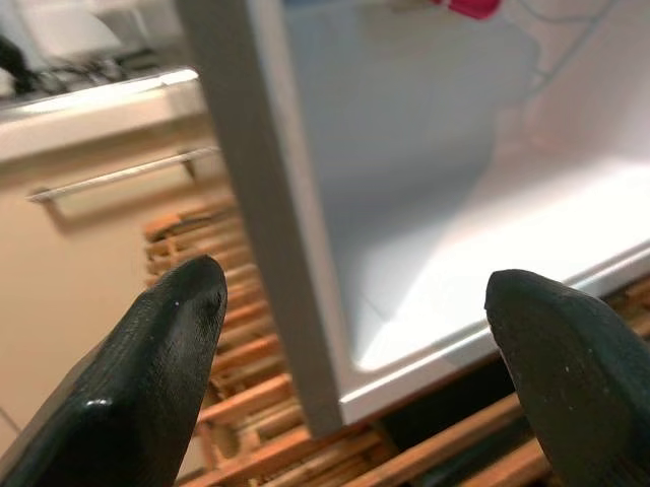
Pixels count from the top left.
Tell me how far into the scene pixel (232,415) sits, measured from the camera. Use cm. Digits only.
27.8
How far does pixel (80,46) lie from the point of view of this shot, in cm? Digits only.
84.9
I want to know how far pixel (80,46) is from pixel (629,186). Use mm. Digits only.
988
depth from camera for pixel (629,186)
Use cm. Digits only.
40.7
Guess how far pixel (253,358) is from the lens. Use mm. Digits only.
321
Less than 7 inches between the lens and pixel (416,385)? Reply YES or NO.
NO
